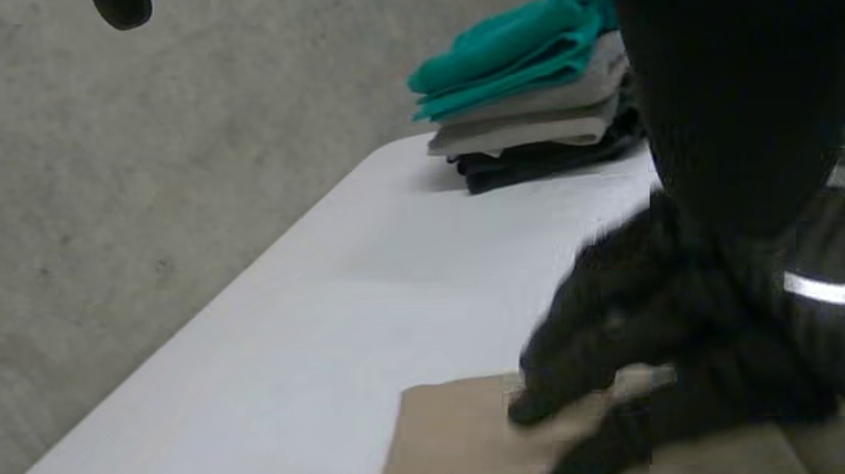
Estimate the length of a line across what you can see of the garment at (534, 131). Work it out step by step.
True size ≈ 20.1 cm
Endpoints: (429, 151), (612, 117)
Apparent size = √((612 - 429)² + (151 - 117)²) = 186 px
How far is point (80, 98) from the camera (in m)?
0.681
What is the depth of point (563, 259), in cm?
47.8
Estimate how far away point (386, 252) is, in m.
0.641
